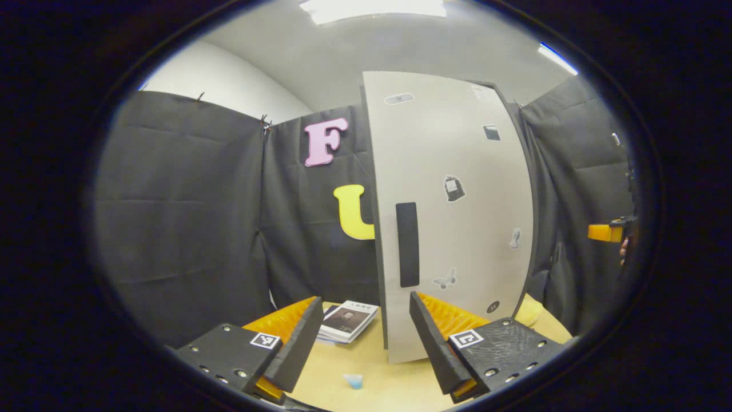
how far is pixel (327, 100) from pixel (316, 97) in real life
~0.7 feet

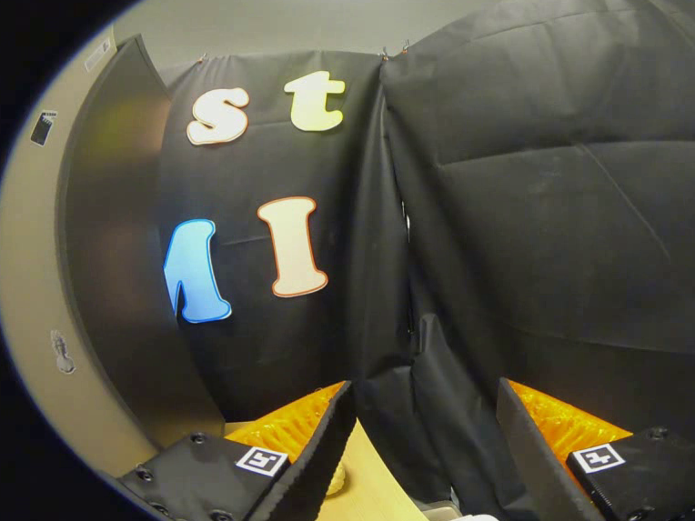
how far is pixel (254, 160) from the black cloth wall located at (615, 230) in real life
~2.7 feet

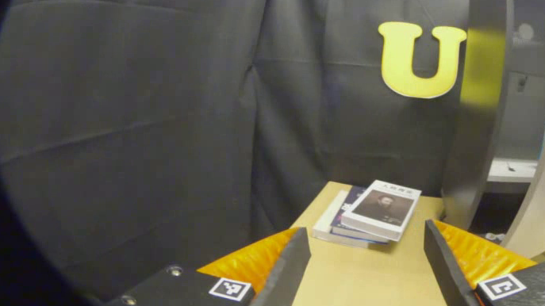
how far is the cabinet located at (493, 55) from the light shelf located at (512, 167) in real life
~1.0 feet

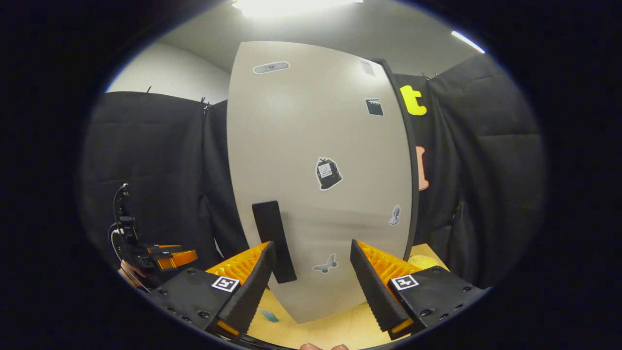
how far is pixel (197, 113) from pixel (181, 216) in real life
~2.6 feet

